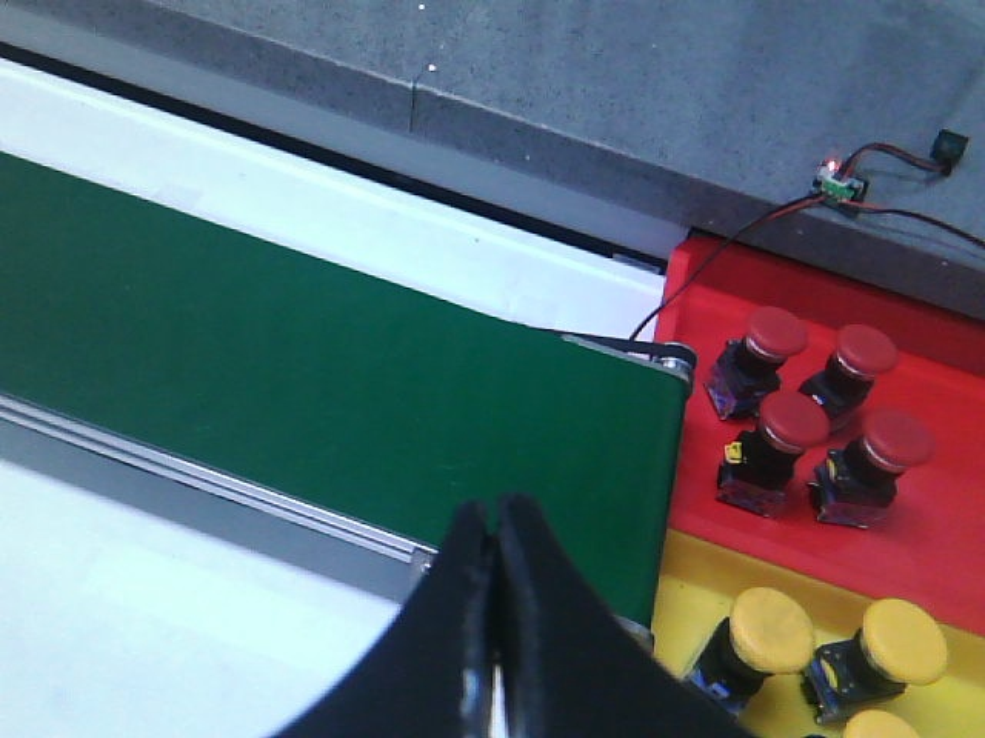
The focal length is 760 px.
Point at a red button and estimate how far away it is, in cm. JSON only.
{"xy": [777, 334], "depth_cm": 45.5}
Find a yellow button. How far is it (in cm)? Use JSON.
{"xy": [771, 629], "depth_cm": 33.4}
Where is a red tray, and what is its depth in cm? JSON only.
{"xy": [921, 557], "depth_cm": 45.8}
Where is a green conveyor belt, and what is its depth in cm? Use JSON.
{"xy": [296, 372], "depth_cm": 39.3}
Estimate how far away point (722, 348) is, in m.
0.55
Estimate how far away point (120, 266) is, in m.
0.42
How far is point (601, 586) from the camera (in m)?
0.34
